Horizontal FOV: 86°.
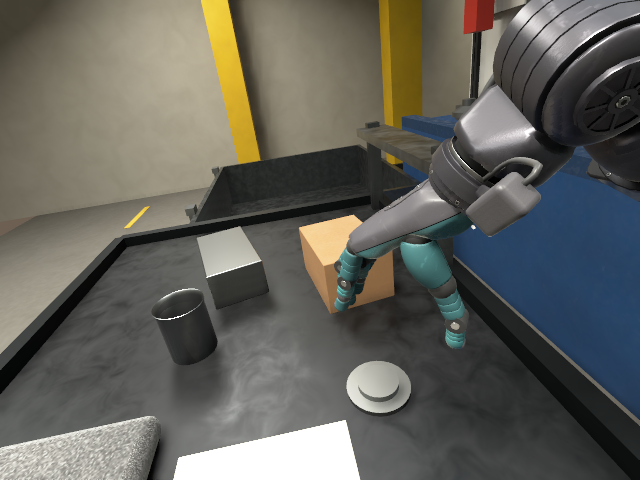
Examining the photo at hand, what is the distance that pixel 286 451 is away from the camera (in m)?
0.466

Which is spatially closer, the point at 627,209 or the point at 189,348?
the point at 189,348

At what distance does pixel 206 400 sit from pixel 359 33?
537.8 centimetres

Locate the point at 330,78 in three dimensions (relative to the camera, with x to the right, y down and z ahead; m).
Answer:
(0.154, -2.364, 5.021)

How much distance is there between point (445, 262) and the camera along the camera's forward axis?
26.6cm

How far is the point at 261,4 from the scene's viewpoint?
453.8cm

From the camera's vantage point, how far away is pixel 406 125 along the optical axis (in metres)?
2.996

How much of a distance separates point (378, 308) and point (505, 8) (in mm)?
2546

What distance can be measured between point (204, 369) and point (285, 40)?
509.7 centimetres

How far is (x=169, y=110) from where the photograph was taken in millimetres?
4888

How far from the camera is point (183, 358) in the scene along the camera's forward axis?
63.9cm

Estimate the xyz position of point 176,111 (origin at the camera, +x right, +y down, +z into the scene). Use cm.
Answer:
(-205.2, -183.7, 490.6)

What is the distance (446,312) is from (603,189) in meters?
1.377

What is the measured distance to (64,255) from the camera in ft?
11.704

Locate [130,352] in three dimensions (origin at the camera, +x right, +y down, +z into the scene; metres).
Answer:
(-0.387, 0.230, 0.701)

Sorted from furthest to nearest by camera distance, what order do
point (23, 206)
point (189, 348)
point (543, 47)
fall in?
point (23, 206), point (189, 348), point (543, 47)

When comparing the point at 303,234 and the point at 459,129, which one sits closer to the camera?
the point at 459,129

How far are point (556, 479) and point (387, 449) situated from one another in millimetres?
193

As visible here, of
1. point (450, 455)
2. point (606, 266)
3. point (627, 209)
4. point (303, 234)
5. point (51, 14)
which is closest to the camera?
point (450, 455)

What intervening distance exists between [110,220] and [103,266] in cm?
400.6

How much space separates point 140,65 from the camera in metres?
4.619

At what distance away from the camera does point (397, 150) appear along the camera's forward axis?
0.793 metres

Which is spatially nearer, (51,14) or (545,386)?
(545,386)
